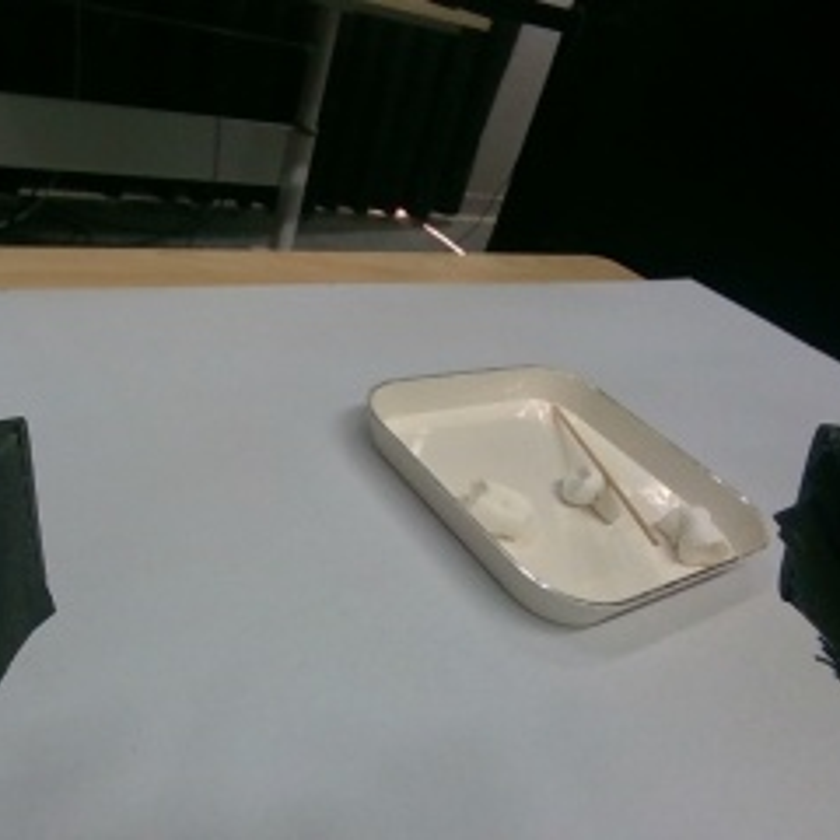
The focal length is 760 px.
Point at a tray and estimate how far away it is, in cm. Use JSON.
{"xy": [495, 439], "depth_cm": 37.8}
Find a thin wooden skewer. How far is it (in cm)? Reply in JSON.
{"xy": [558, 411], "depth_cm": 41.7}
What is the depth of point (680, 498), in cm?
37.1
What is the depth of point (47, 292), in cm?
39.9
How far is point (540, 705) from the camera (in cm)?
24.7
